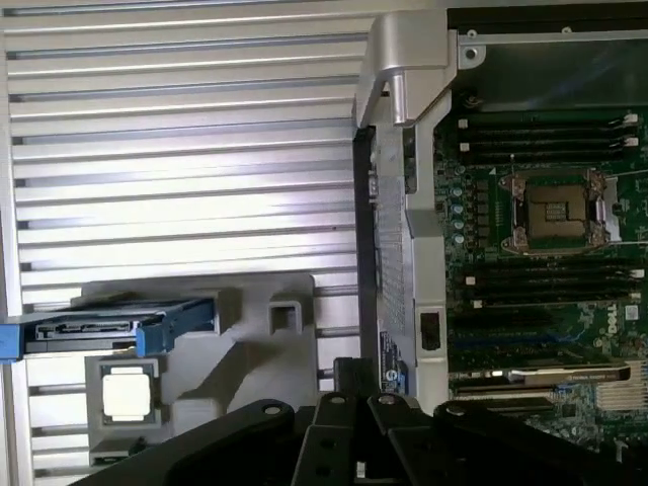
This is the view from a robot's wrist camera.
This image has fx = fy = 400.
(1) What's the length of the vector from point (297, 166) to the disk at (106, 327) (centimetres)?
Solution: 21
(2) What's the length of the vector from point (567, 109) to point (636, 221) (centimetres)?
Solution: 12
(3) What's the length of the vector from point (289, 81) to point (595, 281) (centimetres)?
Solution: 33
